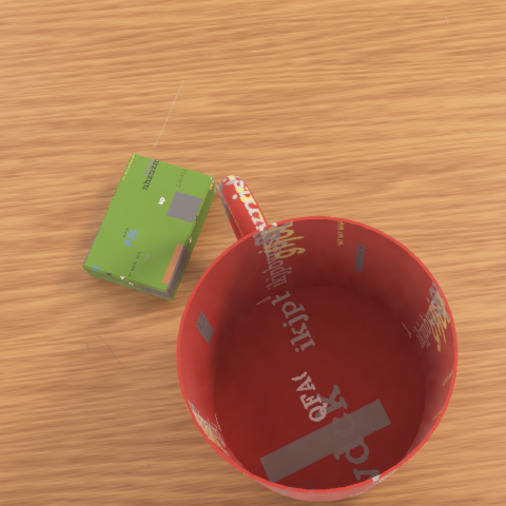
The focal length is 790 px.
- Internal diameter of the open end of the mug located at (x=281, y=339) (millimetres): 87
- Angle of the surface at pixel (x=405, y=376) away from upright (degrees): 90
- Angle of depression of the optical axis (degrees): 70
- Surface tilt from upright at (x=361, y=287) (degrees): 0
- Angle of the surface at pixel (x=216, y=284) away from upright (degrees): 0
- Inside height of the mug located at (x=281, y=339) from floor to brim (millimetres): 77
